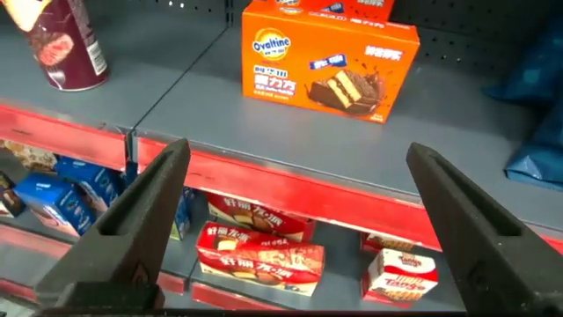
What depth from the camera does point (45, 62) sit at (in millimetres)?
311

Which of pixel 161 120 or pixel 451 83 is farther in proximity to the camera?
pixel 451 83

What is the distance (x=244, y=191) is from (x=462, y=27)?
413mm

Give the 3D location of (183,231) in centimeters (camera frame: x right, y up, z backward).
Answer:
(-21.1, -16.6, -62.7)

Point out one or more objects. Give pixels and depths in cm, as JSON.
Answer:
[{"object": "orange box", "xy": [325, 62], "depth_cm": 31.3}]

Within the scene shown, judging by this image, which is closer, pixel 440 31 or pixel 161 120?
pixel 161 120

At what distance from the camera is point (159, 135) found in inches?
11.80

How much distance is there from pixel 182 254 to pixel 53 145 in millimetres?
369

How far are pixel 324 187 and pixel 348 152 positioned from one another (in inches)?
2.22

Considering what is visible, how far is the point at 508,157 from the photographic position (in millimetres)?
330

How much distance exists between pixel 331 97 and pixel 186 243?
1.534 ft

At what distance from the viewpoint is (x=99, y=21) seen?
462mm

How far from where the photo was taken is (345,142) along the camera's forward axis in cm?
32.1

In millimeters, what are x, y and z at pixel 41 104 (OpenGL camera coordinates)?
(-263, 55, -316)

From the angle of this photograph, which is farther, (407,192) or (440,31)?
(440,31)

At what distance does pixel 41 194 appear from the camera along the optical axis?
544 mm

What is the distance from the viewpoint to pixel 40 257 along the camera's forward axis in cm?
66.1

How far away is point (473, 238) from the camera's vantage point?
0.081 metres
